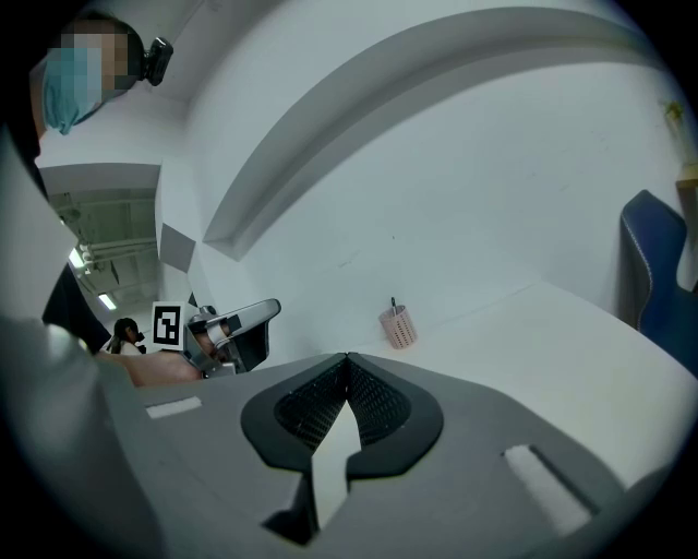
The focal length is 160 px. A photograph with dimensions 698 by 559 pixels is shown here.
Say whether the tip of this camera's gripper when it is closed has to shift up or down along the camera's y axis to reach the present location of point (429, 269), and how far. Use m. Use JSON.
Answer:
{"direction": "up", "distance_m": 0.067}

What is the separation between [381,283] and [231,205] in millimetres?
681

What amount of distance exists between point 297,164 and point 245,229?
0.423 metres

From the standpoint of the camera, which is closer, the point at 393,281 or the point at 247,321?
the point at 247,321

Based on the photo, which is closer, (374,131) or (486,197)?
(486,197)

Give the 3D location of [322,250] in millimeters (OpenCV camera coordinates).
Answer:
(-100, -81, 560)

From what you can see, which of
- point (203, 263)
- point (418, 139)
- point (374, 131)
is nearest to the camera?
point (418, 139)

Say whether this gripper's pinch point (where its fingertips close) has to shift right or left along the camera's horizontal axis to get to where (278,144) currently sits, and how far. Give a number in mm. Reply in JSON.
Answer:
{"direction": "left", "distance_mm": 229}

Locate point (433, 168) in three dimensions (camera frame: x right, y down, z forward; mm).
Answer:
(220, -281, 369)

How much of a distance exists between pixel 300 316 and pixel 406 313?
17.53 inches

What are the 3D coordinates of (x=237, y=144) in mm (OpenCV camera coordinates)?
(-415, -471, 435)

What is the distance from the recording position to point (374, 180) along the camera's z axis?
440mm

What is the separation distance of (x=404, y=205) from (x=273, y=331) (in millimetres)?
823

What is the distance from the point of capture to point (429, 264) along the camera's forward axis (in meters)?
0.427

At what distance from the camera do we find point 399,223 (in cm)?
43.9

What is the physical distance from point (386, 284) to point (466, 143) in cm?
46.1

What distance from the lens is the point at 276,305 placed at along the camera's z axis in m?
0.226

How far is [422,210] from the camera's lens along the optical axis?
0.406 metres

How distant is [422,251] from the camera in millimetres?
428

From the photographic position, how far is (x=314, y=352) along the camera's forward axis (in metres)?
0.681

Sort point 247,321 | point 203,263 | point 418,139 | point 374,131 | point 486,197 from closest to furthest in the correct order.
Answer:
1. point 247,321
2. point 486,197
3. point 418,139
4. point 374,131
5. point 203,263

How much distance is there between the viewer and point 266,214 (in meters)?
0.645

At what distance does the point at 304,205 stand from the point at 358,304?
0.394m

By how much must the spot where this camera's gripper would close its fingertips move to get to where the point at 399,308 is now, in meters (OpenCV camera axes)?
(0.151, 0.049, 0.365)

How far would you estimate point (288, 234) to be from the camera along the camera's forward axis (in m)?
0.612

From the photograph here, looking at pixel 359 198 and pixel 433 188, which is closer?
pixel 433 188

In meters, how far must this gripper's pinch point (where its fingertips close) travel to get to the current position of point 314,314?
0.557
